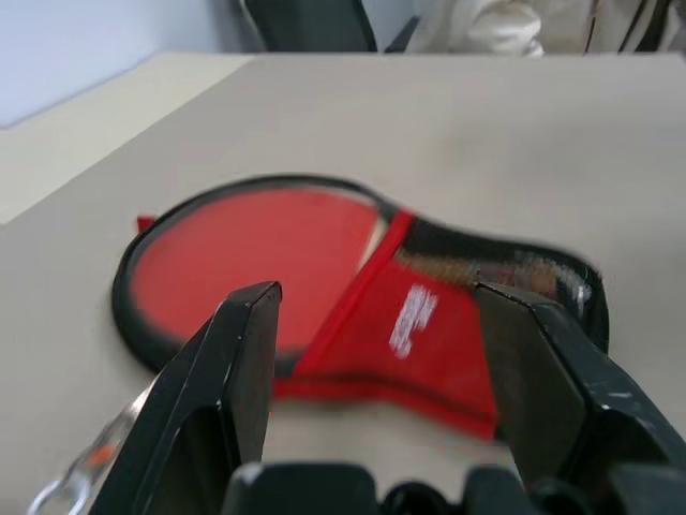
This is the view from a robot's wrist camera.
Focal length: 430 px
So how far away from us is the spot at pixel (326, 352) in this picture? The camera is separated from the spot at pixel (326, 352) by 0.204 meters.
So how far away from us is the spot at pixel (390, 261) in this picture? The camera is separated from the spot at pixel (390, 261) by 0.243 meters.
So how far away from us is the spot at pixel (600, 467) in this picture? The camera is separated from the spot at pixel (600, 467) by 0.062 meters.
